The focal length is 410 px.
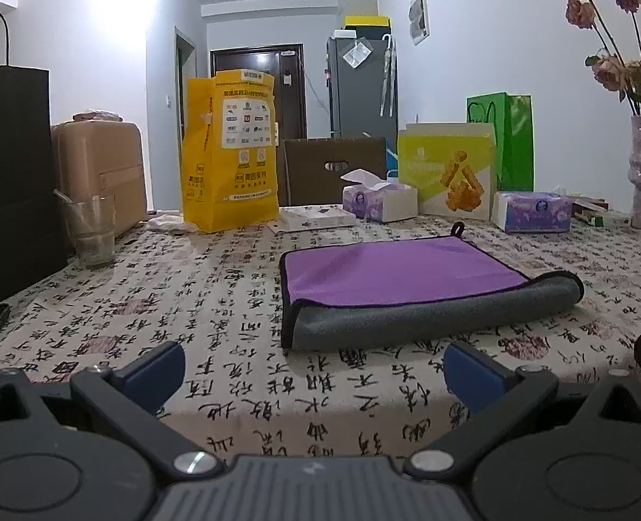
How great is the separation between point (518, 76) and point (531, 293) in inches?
52.29

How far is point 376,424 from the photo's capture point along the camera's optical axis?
0.812 feet

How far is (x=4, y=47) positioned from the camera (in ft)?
7.652

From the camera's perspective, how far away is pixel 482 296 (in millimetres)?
344

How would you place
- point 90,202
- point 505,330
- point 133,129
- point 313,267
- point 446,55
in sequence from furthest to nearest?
point 446,55, point 133,129, point 90,202, point 313,267, point 505,330

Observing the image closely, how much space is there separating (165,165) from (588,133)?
3.096 meters

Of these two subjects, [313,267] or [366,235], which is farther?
[366,235]

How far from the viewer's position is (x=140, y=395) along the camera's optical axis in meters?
0.104

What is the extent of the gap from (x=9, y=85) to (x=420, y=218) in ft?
2.516

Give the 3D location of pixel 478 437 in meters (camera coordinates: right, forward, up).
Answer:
(0.029, 0.066, -0.033)

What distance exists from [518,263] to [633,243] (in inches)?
11.62

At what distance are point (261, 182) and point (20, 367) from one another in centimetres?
58.3

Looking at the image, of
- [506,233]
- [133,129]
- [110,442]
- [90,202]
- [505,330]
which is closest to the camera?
[110,442]

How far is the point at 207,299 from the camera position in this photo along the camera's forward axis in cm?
43.2

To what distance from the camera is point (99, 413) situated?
71 mm

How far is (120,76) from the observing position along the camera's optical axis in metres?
2.562

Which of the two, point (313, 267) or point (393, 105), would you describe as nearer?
point (313, 267)

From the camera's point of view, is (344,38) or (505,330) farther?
(344,38)

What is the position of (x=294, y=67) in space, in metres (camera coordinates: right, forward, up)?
(-0.326, 4.727, 2.441)

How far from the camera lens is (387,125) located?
129.54 inches

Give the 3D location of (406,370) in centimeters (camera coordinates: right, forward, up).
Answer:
(6.3, 28.6, -8.1)

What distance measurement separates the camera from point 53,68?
8.065 ft

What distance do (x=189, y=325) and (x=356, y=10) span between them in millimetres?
4111
